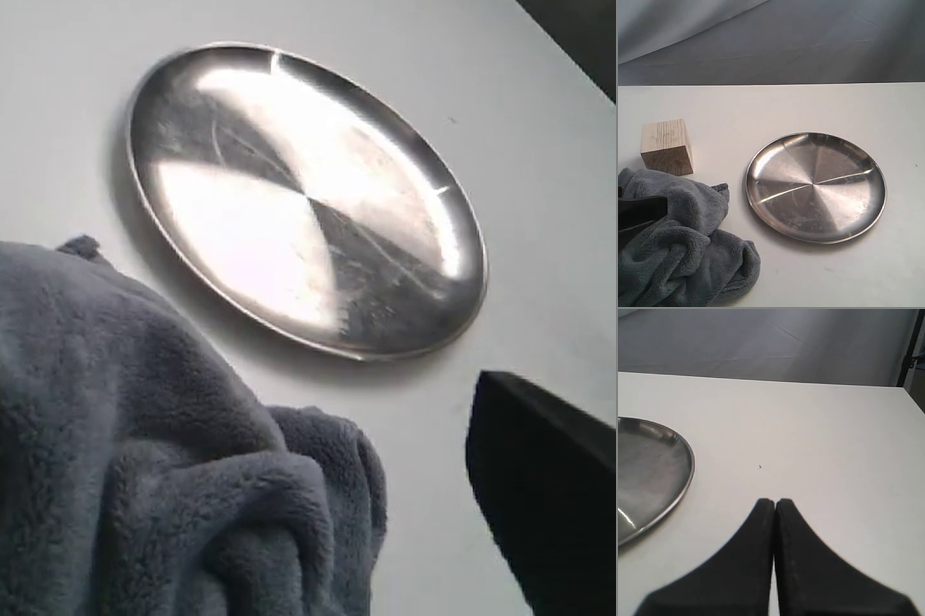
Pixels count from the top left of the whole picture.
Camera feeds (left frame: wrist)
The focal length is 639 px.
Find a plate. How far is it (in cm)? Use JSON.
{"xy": [304, 193], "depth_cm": 43.9}
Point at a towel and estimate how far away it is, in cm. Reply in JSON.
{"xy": [103, 433], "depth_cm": 19.2}
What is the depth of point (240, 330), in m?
0.354
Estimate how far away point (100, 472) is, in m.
0.186
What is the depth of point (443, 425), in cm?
37.1
